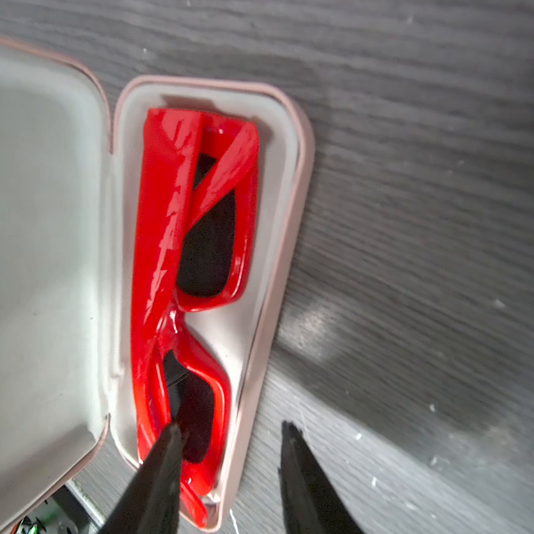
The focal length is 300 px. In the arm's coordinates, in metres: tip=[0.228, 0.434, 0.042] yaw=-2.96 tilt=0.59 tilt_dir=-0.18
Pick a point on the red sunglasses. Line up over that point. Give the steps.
Red sunglasses: pixel (165, 226)
Going straight down, the gripper lands at: (277, 390)
Gap right in the image ~ -0.024 m
Gap up in the image ~ 0.060 m
Image right, in the arm's axes = (cos(yaw), sin(yaw)) = (cos(-2.96), sin(-2.96)) = (-0.984, -0.181)
Image up, in the arm's axes = (-sin(yaw), cos(yaw)) = (0.181, -0.984)
Move = gap right * image right + gap up * image up = -0.024 * (-0.984, -0.181) + 0.060 * (0.181, -0.984) = (0.034, -0.055) m
Goal = tip + move = (0.228, 0.434) + (0.034, -0.055) = (0.262, 0.379) m
Length of the move = sqrt(0.034**2 + (-0.055)**2) = 0.065 m
Already lined up (within 0.02 m)? 0.065 >= 0.02, so no
